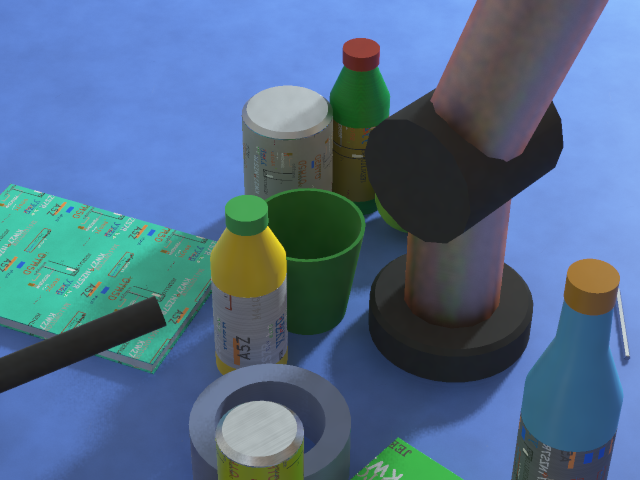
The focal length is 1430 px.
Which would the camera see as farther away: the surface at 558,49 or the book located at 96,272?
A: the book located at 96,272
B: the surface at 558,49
A: the book located at 96,272
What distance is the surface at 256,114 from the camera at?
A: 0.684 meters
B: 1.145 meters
B: 1.145 meters
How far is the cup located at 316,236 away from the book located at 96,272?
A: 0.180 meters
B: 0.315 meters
A: 0.180 meters
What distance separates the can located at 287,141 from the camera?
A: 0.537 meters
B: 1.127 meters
B: 1.127 meters
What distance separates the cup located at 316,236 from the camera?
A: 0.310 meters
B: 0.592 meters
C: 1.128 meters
C: 1.128 meters
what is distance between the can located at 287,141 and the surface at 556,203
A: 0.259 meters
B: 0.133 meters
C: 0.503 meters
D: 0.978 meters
A: 0.259 meters
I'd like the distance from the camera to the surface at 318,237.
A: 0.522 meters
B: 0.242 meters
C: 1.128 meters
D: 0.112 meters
C: 1.128 meters
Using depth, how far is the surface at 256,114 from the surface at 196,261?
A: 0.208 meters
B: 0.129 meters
B: 0.129 meters
